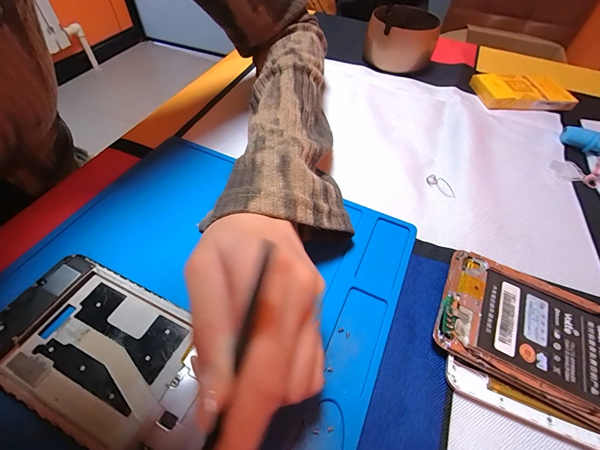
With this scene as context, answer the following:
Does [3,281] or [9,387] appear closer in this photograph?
[9,387]

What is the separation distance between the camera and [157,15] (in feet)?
6.705

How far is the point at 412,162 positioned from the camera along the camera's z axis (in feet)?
0.881

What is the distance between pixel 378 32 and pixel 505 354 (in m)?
0.369

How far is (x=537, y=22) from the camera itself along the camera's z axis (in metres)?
0.971

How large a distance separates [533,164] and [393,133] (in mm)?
133

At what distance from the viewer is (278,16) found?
0.873 feet

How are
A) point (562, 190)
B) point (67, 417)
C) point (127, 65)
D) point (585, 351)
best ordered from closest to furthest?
point (67, 417) → point (585, 351) → point (562, 190) → point (127, 65)

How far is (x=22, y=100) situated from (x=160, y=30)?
2.407 meters

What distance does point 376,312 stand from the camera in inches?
7.16

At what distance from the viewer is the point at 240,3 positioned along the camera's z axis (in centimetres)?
24.6

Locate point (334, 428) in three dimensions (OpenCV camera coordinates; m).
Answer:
(0.017, 0.100, 0.145)

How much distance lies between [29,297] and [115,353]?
0.208 ft

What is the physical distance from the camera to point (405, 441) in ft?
0.484

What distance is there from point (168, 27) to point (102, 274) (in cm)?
250.2

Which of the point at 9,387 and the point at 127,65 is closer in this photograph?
the point at 9,387

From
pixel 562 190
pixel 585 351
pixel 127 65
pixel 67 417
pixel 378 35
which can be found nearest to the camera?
pixel 67 417

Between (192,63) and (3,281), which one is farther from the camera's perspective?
(192,63)

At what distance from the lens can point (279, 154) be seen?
184 mm

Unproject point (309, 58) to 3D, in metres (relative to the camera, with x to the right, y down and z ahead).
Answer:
(0.008, -0.148, 0.261)

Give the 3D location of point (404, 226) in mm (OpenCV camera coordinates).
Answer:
(79, 1, 223)

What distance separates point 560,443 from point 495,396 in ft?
0.106

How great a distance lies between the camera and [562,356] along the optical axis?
162 millimetres
